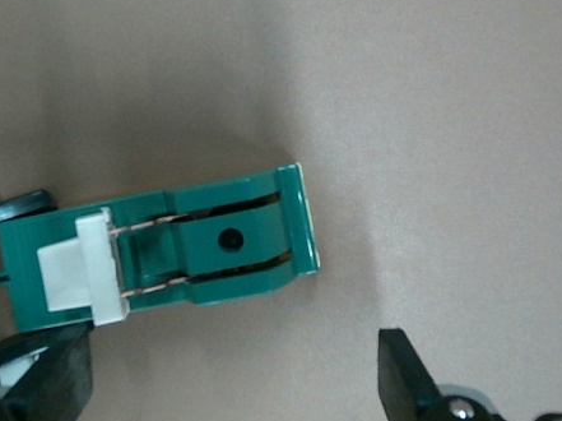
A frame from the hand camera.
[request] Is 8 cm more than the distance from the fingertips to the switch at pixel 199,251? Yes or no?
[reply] Yes.
